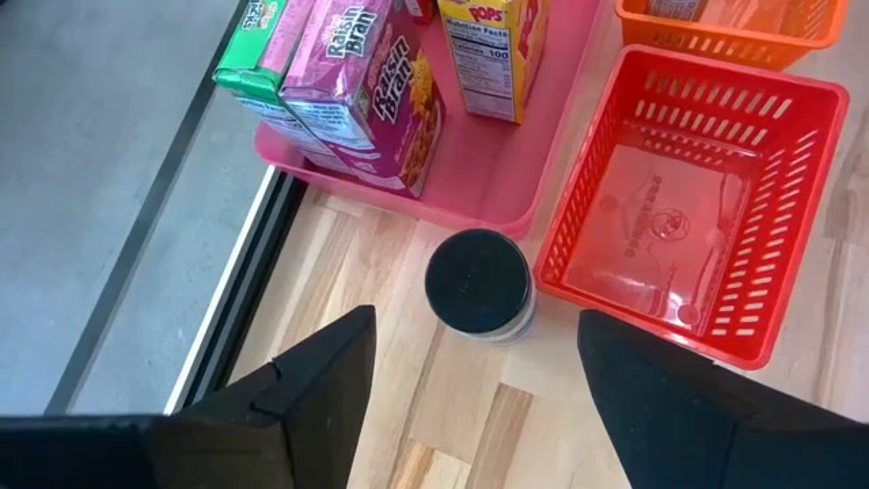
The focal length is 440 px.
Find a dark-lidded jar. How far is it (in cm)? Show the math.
Location: (477, 283)
Endpoints: (479, 230), (479, 338)
Apparent size = 338 - 230 = 108 px
Real size: about 4.5 cm
Distance = focal length * real size / apparent size = 440 * 4.5 / 108 = 18.3 cm
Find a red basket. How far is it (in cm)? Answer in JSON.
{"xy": [761, 204], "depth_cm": 25.3}
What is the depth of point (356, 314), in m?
0.100
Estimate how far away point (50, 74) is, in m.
1.691
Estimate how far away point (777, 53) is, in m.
0.242
